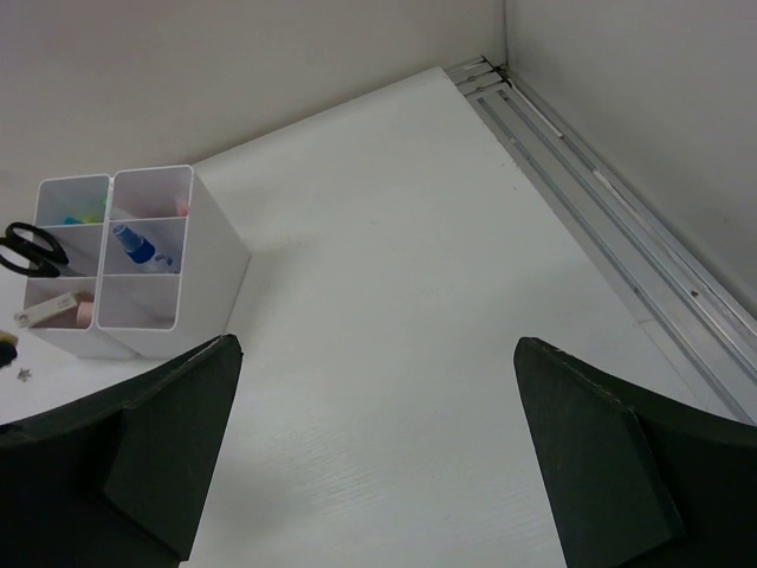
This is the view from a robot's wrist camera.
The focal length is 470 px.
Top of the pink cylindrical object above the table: 0.066 meters
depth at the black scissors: 0.471 meters
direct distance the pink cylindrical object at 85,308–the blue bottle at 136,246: 0.099 meters
